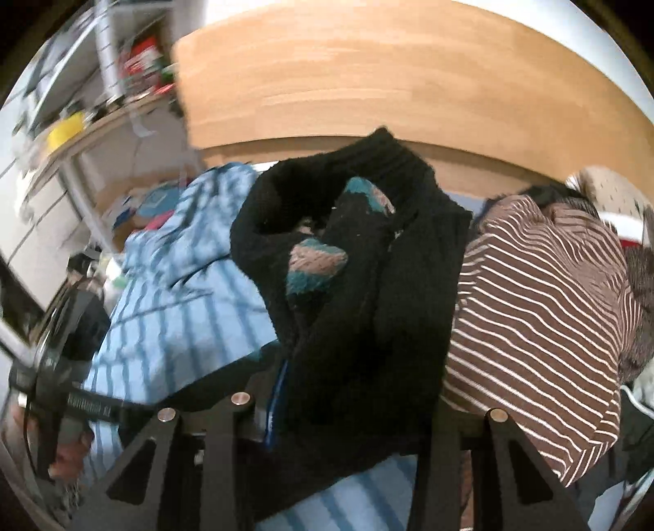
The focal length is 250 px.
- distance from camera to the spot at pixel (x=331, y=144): 551 mm.
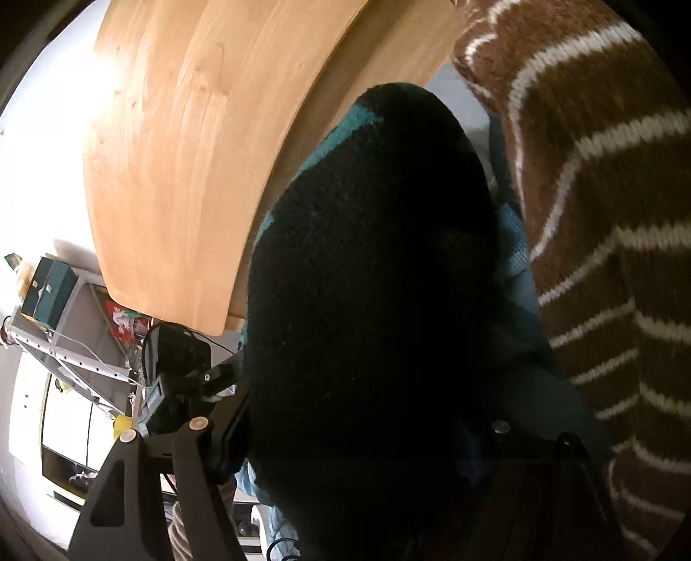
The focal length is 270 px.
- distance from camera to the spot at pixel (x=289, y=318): 71 mm.
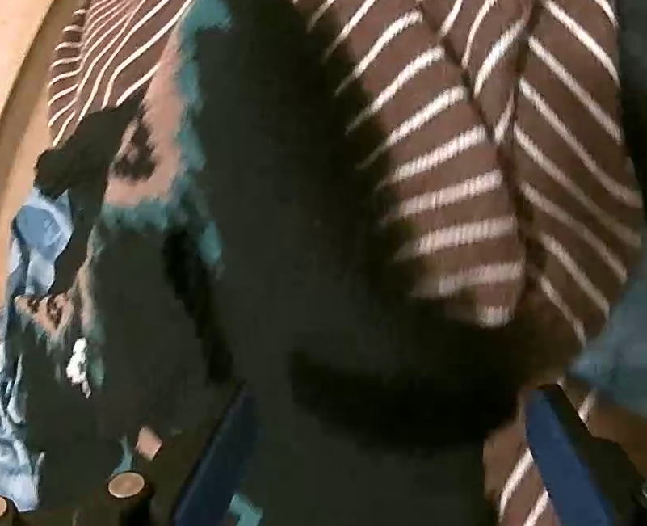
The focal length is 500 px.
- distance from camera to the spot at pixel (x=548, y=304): 139 mm.
